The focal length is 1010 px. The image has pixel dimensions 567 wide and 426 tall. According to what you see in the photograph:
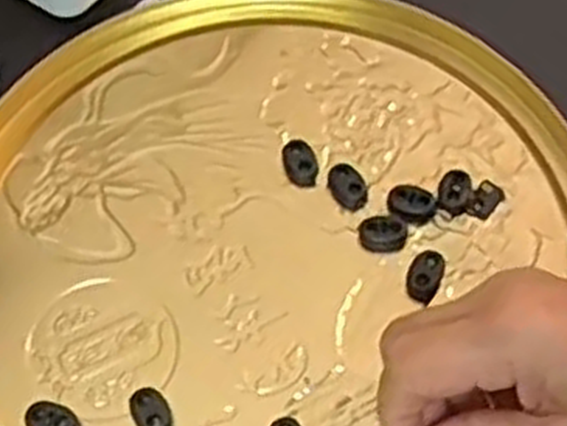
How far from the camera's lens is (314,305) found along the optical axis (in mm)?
440

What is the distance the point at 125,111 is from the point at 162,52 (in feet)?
0.123

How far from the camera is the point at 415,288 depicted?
0.439 meters

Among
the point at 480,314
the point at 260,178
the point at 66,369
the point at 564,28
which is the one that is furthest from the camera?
the point at 564,28

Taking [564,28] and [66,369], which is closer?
[66,369]

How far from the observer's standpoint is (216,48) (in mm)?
511

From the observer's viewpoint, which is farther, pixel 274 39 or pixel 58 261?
pixel 274 39

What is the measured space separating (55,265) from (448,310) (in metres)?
0.195

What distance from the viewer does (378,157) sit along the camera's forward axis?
1.561ft

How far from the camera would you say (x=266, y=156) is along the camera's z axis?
1.568 feet

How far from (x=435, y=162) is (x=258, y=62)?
0.103 m

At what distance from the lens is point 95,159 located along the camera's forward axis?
482mm

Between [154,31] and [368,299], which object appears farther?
[154,31]

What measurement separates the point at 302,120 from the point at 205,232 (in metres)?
0.073

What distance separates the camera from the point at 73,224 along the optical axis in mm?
466

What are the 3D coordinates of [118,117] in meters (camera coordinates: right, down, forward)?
(-0.078, -0.045, 0.494)

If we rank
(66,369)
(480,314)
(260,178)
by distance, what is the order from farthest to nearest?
(260,178) > (66,369) > (480,314)

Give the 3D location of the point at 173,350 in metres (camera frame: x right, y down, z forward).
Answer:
(-0.047, 0.059, 0.432)

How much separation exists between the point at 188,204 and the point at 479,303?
17.8 cm

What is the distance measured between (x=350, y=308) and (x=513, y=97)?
0.450 feet

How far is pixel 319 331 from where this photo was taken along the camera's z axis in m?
0.433

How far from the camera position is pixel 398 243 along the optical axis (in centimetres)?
45.0

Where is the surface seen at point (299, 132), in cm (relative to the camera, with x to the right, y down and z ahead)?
(0.8, -3.8, 48.2)
